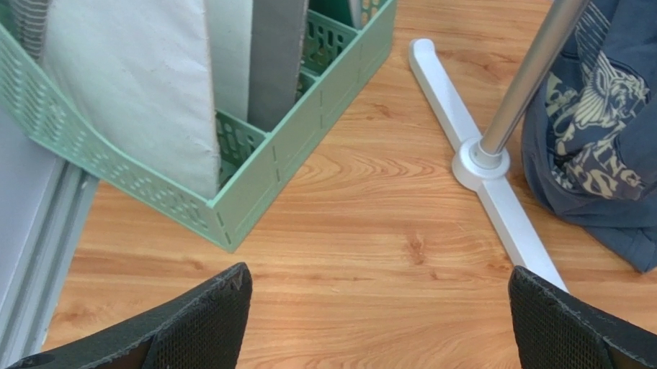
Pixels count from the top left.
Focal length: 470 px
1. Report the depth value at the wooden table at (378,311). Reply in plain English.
423 millimetres or so.
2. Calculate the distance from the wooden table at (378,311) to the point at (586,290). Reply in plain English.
Looks like 210 millimetres.
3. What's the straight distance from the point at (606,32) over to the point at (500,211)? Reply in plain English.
Best guess: 186 millimetres.
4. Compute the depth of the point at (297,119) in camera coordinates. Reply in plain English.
I'd say 448 millimetres.
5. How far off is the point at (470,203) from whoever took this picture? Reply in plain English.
Roughly 486 millimetres.
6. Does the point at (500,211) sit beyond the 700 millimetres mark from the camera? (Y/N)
N
